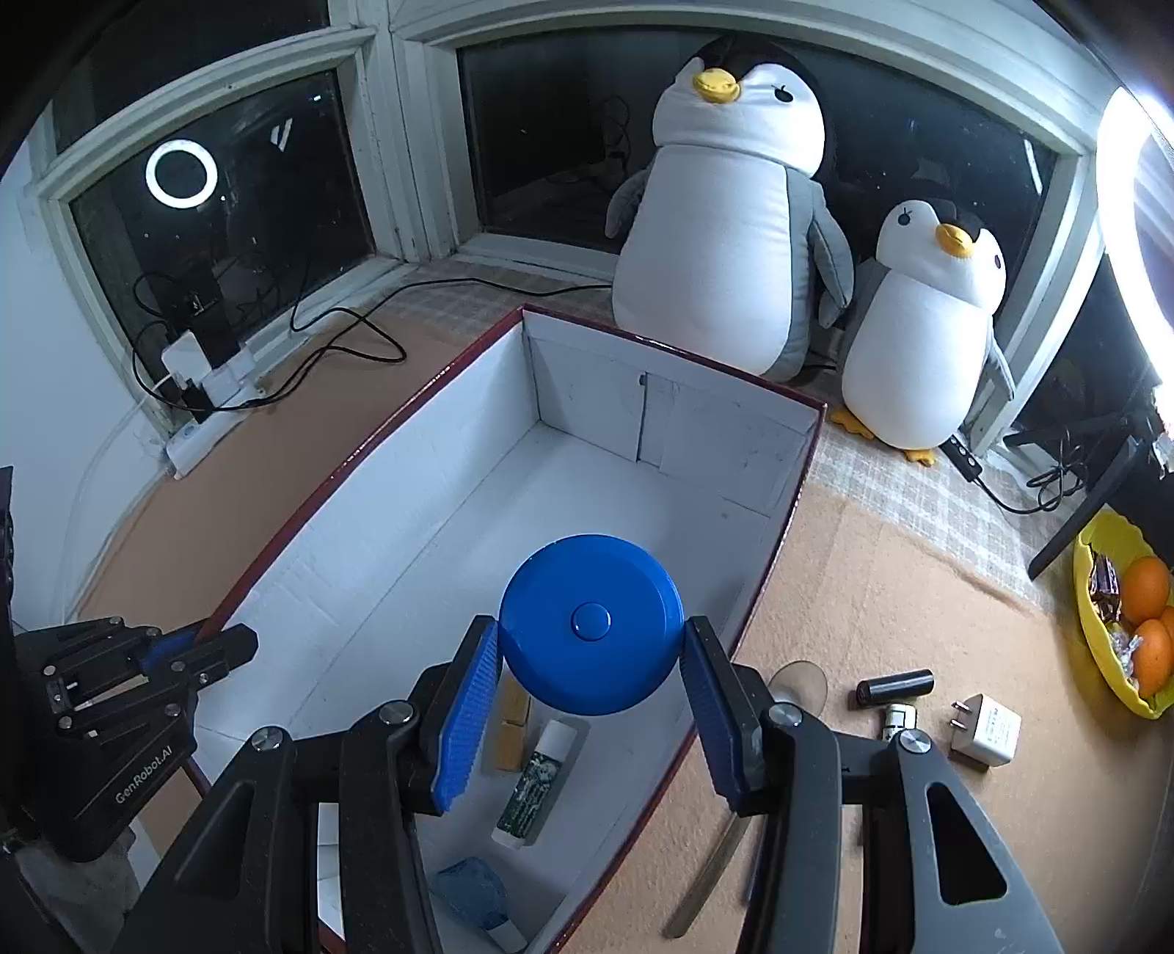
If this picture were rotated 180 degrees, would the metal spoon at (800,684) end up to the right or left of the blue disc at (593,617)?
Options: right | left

left

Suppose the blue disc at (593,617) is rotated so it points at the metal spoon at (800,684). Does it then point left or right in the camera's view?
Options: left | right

right

